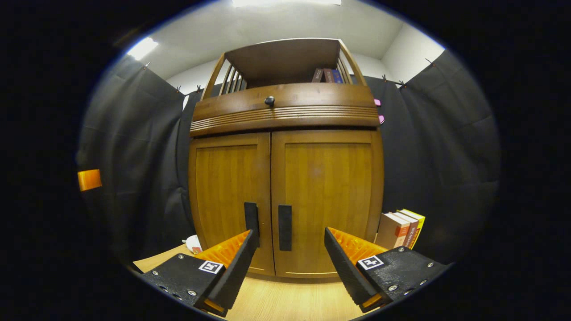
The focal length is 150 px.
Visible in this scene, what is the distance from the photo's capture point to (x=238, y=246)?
110mm

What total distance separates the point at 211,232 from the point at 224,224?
0.282 feet

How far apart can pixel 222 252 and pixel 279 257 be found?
358 millimetres

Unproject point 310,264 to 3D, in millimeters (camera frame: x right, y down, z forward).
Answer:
(72, 350, 332)

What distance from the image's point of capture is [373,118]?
316 mm

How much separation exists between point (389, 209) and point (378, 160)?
0.790m

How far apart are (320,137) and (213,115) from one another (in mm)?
345

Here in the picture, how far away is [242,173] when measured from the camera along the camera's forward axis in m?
0.384

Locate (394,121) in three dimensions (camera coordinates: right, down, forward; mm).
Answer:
(845, -381, 844)

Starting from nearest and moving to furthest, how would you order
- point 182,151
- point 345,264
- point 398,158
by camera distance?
point 345,264
point 398,158
point 182,151

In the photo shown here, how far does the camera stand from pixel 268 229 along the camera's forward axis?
0.362m

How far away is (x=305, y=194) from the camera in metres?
0.348

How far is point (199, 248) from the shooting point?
47.3 cm

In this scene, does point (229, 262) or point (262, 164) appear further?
point (262, 164)

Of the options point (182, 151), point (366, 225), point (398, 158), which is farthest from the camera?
point (182, 151)

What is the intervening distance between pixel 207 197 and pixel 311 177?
13.22 inches

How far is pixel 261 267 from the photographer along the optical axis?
361mm

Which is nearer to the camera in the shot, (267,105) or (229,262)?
(229,262)

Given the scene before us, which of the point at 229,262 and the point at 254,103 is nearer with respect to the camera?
the point at 229,262

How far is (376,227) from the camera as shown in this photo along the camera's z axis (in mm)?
299

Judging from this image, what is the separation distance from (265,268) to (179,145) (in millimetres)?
1124

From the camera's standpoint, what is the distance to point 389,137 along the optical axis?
0.843 m

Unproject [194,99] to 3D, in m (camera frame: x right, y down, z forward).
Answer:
(-0.845, -0.664, 0.979)
